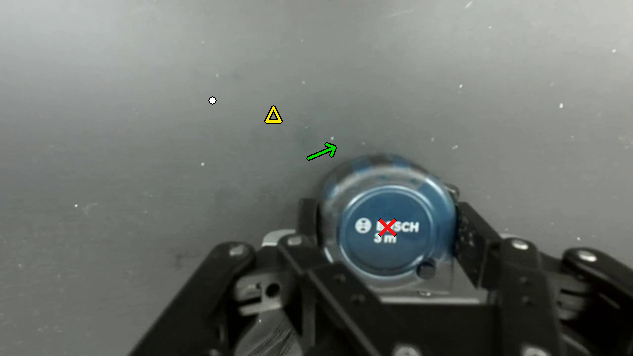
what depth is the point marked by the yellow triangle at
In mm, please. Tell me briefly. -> Looks like 178 mm.
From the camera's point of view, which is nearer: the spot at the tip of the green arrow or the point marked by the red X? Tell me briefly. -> the point marked by the red X
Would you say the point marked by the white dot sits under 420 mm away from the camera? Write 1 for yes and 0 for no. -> 1
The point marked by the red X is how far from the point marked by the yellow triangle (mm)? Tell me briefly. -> The distance is about 78 mm.
